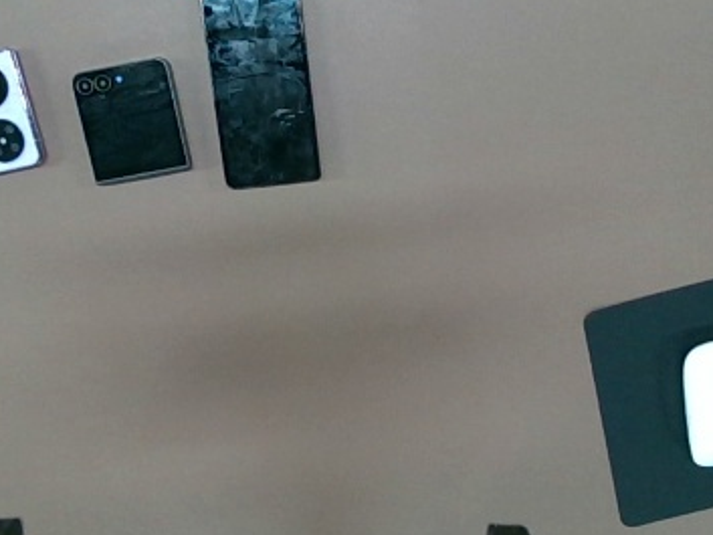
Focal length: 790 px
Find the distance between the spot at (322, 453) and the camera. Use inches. 26 in.
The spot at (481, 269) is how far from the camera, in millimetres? 624 mm.
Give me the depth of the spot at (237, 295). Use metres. 0.62 m.
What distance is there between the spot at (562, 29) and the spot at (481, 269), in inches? 7 in.
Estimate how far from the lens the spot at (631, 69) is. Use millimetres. 587 mm.
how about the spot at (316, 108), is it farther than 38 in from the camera No.
